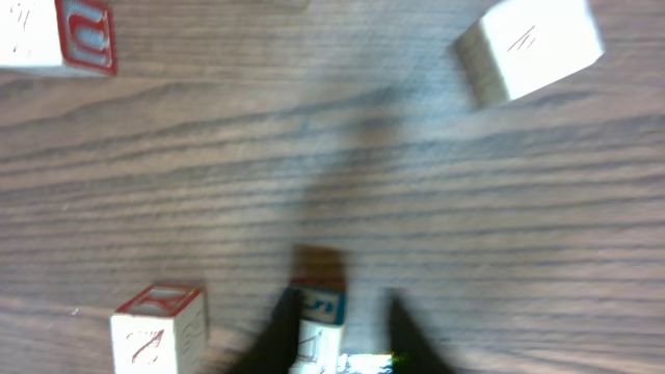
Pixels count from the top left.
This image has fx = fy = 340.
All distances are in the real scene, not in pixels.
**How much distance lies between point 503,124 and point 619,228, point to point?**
approx. 2.7 inches

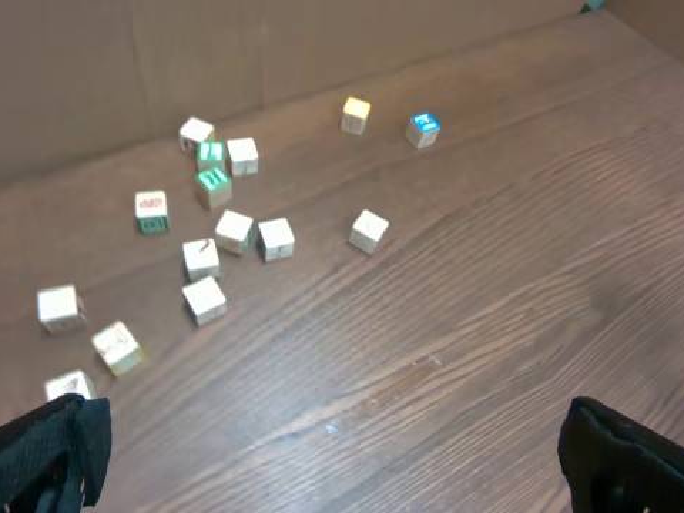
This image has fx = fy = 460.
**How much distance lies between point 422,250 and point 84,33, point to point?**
approx. 16.0 inches

